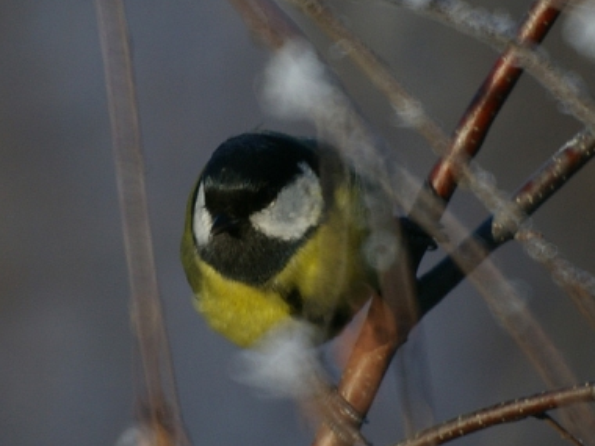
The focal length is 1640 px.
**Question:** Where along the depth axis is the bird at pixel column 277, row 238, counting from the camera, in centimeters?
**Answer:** 50.3 centimeters

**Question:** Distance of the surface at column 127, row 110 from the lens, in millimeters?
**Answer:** 279 millimeters

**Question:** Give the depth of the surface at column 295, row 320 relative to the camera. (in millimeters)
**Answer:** 496 millimeters

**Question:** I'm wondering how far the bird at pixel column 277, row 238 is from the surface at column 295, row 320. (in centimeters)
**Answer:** 2.6 centimeters

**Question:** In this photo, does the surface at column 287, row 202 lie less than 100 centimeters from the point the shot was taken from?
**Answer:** yes

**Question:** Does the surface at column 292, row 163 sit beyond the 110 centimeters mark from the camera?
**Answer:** no

